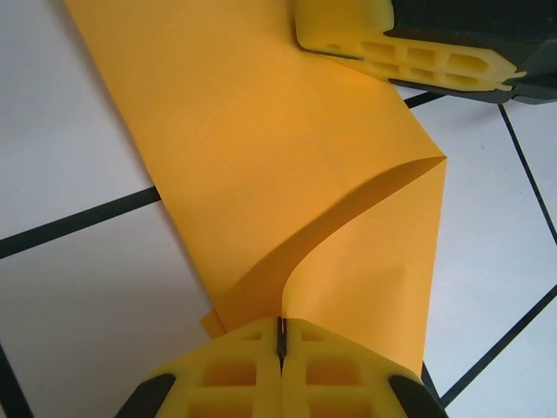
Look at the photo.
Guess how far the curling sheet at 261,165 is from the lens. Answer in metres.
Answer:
~0.102 m
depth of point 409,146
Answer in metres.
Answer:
~0.127 m
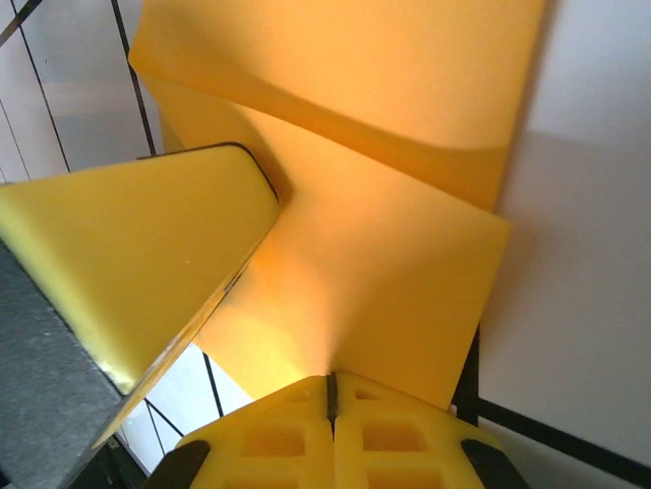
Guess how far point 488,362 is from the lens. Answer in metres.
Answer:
~0.064 m
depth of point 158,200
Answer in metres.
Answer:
~0.062 m
